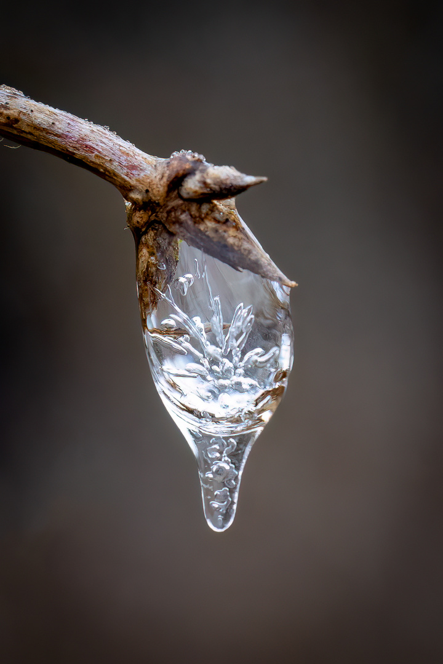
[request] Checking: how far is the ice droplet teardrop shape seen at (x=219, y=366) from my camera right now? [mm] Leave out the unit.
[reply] 42
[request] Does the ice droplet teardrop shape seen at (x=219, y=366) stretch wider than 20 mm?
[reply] No.
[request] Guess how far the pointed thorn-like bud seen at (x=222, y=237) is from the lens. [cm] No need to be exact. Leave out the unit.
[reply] 4
